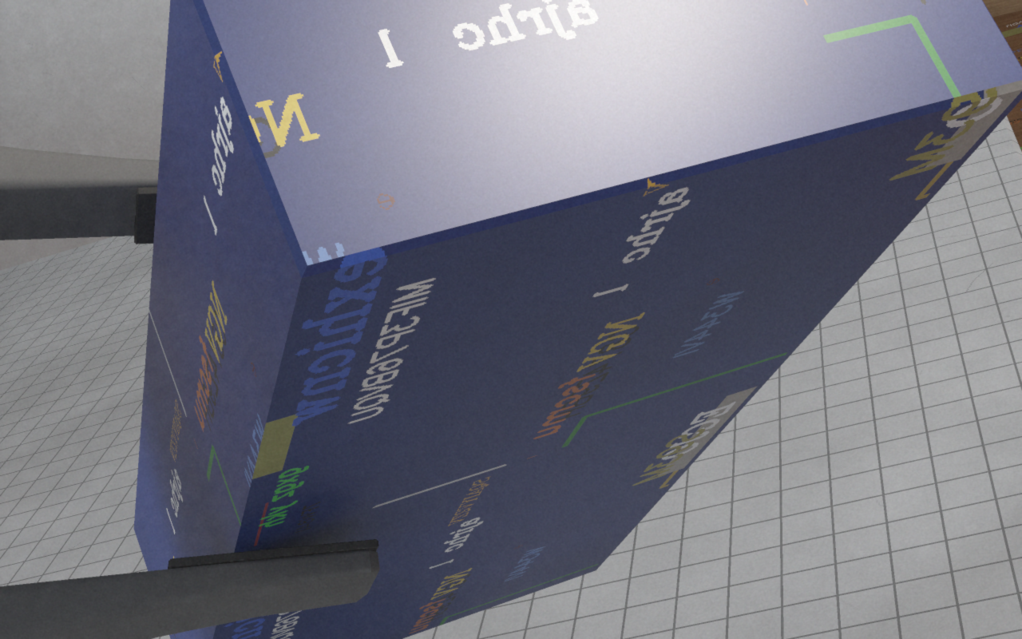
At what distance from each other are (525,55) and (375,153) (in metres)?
0.021

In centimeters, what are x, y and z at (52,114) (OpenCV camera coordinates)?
(-29.2, -13.1, 104.6)

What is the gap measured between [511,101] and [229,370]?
55mm

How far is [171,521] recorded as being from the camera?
0.939 feet

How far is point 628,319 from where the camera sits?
8.31 inches

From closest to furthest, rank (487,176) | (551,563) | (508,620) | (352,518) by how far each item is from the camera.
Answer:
(487,176) < (352,518) < (551,563) < (508,620)

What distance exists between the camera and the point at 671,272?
0.659 ft

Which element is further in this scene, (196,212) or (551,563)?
(551,563)

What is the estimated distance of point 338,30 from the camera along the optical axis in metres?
0.172

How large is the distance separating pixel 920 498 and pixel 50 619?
24.2 cm

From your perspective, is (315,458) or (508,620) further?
(508,620)

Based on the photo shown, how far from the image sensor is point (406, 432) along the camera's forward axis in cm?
21.7

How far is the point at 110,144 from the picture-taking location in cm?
104.9

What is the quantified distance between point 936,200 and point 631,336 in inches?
14.81

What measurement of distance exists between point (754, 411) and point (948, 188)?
0.148 meters

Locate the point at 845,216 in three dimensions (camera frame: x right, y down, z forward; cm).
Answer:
(4.2, -1.3, 20.8)

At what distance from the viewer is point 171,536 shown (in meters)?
0.291

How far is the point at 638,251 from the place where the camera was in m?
0.190

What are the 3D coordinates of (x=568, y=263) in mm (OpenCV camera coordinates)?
(6, -6, 184)

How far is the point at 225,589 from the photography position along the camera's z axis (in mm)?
233

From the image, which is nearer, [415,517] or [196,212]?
[196,212]

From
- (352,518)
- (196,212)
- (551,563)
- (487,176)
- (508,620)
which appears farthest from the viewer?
(508,620)

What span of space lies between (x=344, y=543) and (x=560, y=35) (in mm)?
93
